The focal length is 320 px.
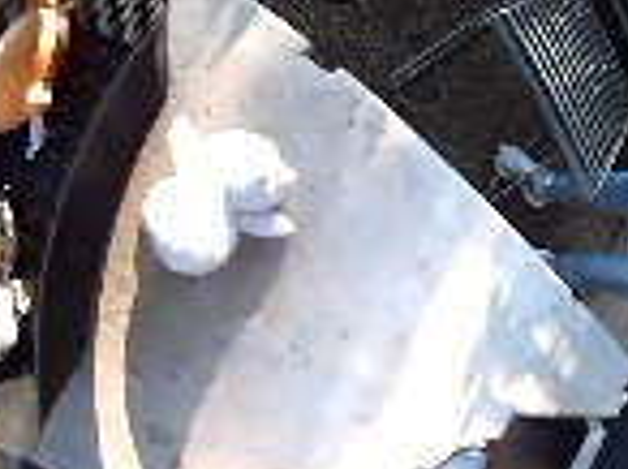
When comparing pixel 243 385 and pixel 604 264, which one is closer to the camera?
pixel 243 385

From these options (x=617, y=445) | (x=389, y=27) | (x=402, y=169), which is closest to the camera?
(x=402, y=169)

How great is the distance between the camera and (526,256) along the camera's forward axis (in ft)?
1.485

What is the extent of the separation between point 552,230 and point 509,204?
10.18 inches

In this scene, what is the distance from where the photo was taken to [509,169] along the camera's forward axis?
931mm

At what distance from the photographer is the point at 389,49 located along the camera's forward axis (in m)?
0.925

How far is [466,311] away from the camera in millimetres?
427

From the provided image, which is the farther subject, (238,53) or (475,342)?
(475,342)

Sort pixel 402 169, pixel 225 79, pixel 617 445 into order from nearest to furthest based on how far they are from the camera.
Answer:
pixel 225 79, pixel 402 169, pixel 617 445

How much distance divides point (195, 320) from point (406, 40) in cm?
96.1

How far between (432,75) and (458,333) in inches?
33.63

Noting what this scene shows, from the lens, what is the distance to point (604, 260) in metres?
0.643

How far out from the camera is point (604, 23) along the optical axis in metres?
0.563

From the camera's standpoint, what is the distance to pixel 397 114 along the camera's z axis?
0.944 m

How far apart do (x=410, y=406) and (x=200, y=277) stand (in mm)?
321

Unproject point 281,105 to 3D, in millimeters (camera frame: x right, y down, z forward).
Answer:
(-43, -140, 375)

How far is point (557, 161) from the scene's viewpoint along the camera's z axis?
41.55 inches

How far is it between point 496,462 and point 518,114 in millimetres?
1152

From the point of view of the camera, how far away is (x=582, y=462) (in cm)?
52.7

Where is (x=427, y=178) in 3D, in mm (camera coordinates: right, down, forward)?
(142, -76, 413)

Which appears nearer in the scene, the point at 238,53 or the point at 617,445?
the point at 238,53

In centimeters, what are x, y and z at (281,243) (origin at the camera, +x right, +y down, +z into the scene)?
(-3.5, 0.9, 37.7)

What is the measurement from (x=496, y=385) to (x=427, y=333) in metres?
0.185
